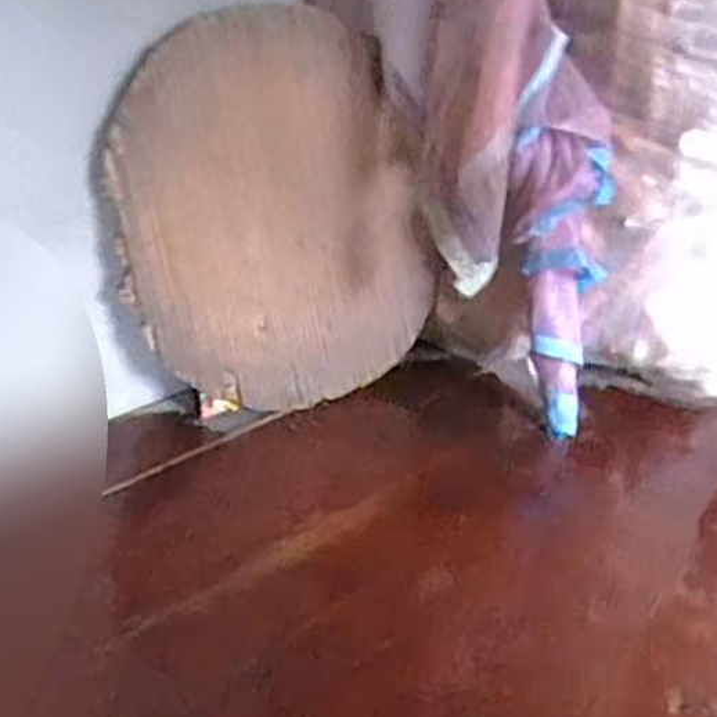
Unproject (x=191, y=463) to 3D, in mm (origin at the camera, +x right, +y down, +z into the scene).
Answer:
(-161, 101, 829)

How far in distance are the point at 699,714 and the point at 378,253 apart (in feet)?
1.936

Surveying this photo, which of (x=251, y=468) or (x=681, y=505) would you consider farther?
(x=681, y=505)

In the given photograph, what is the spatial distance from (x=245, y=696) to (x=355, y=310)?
0.521 metres

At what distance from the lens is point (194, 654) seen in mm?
573

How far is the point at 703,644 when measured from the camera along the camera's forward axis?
64.5 cm

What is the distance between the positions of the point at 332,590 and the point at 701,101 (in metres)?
0.798

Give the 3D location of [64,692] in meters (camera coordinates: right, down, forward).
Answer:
(-0.183, 0.207, 0.536)

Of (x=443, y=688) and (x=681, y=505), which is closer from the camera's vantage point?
(x=443, y=688)

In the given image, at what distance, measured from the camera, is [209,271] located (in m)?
0.860

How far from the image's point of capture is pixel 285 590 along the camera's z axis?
0.642m

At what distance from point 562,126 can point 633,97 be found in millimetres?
125

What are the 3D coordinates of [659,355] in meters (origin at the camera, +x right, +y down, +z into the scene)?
(0.347, -0.004, 0.992)

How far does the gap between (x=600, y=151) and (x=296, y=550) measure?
56.5 centimetres

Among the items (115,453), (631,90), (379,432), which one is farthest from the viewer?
(631,90)

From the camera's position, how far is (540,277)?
0.935 m

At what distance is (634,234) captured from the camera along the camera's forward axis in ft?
3.106

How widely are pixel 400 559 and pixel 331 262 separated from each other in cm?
37.3

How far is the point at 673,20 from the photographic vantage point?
3.683ft

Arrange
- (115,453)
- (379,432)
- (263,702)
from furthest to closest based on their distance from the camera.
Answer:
1. (379,432)
2. (115,453)
3. (263,702)

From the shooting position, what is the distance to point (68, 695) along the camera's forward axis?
53.5 cm

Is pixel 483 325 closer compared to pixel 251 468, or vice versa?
pixel 251 468

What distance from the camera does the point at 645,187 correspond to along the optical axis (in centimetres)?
96.6
